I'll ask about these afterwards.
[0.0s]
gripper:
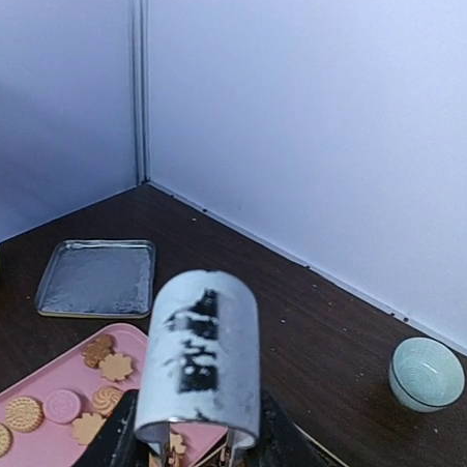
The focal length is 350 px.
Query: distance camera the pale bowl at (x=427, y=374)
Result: ~368 millimeters.
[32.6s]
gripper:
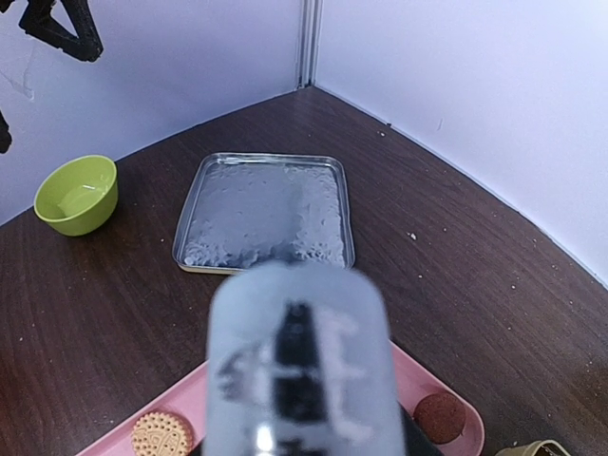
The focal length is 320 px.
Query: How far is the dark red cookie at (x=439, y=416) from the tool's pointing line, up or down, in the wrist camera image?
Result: 137 millimeters down.
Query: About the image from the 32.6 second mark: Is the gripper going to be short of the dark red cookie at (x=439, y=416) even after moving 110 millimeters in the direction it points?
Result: No.
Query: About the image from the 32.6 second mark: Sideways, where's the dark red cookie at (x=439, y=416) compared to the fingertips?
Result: 102 millimeters right.
